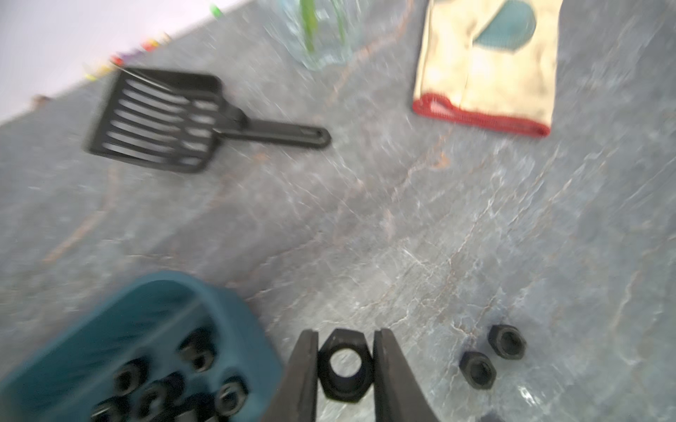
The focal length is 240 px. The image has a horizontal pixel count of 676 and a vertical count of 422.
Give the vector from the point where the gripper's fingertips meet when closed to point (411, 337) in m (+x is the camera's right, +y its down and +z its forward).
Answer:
(0.058, 0.050, 0.099)

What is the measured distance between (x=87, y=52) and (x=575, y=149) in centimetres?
57.0

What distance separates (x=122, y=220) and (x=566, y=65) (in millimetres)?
486

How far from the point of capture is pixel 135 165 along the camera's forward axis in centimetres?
26.1

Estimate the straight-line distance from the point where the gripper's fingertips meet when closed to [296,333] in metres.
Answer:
0.125

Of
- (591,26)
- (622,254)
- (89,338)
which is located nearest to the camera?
(89,338)

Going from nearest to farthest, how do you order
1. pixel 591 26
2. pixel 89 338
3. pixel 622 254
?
pixel 89 338 → pixel 622 254 → pixel 591 26

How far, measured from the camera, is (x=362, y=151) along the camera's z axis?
241 millimetres

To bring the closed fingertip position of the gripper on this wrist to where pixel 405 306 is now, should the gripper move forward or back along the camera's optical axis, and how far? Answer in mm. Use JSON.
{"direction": "forward", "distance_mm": 106}

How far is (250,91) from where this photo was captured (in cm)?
27.2

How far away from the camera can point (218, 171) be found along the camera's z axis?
0.818ft

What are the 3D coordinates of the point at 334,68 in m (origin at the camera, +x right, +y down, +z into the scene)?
(-0.007, -0.148, 0.271)

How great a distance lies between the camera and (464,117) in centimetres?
23.4

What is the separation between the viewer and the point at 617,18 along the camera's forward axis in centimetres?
25.8

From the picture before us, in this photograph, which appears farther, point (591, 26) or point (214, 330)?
point (591, 26)

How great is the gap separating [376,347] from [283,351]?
155mm

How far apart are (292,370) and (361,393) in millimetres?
20

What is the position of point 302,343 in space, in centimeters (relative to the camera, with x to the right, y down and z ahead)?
(-1.3, 4.3, 8.1)

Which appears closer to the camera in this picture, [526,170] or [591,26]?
[526,170]

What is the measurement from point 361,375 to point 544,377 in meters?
0.197

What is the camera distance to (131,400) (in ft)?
0.650

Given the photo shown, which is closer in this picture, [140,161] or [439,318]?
[439,318]

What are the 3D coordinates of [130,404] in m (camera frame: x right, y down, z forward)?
(-0.175, 0.154, 0.197)

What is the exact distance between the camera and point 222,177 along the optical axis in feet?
0.811

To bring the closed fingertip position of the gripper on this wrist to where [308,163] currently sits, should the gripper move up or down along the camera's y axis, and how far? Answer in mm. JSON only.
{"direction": "up", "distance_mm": 93}

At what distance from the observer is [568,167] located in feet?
0.721

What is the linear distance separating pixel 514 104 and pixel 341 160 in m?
0.174
